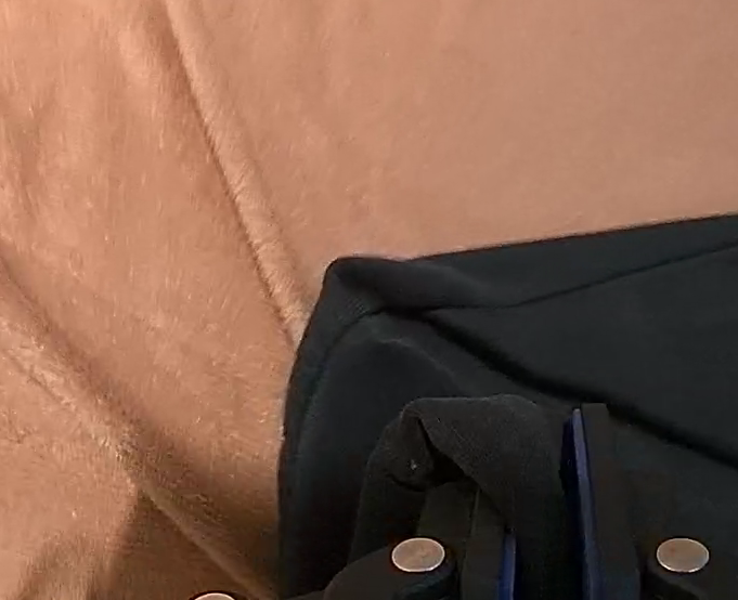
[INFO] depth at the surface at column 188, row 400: 139 millimetres
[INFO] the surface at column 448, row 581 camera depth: 78 millimetres
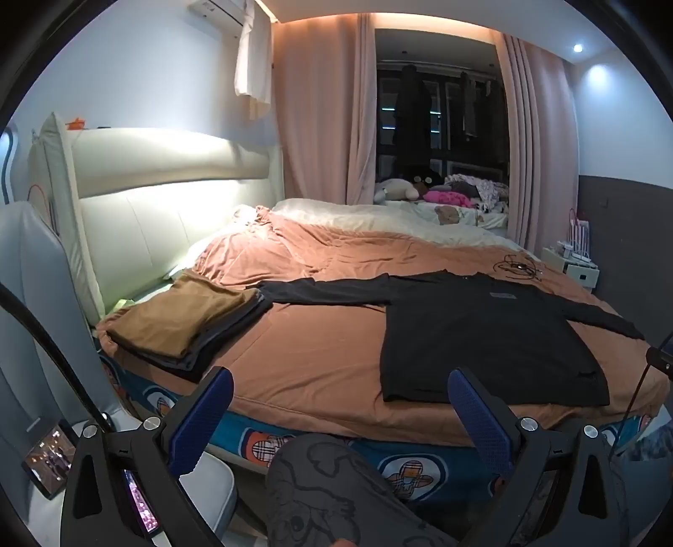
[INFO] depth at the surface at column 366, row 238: 1277 millimetres
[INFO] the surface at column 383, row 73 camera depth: 2045 millimetres
